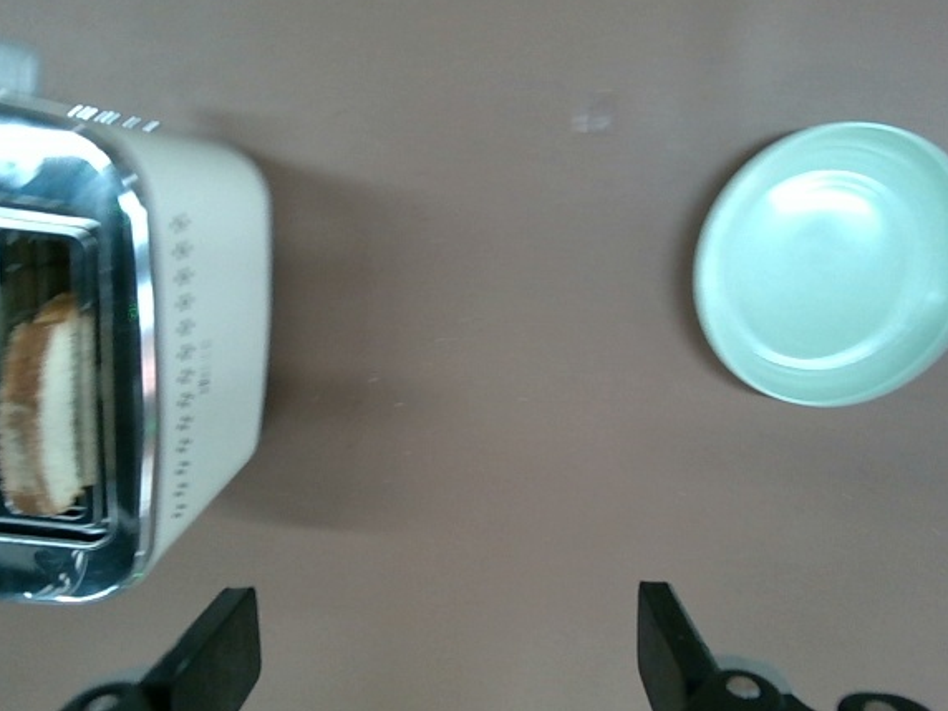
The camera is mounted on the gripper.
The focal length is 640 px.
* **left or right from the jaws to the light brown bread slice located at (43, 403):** left
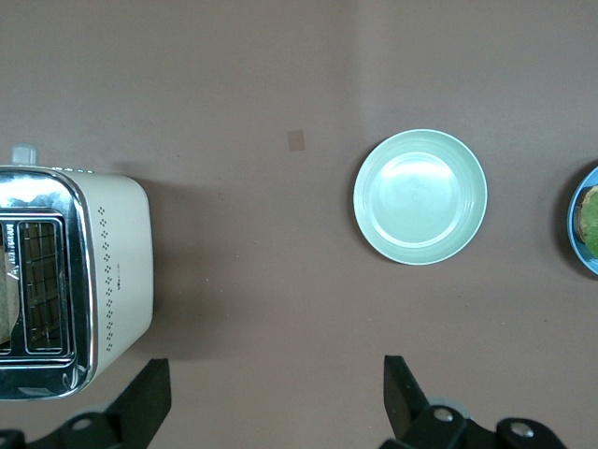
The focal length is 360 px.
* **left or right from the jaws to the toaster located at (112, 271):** left
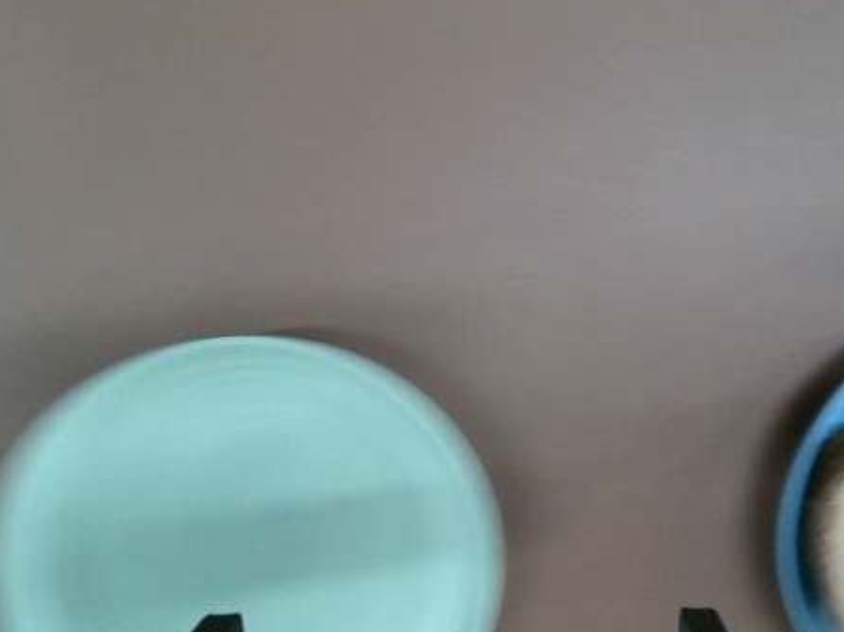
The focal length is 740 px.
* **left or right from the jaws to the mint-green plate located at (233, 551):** left
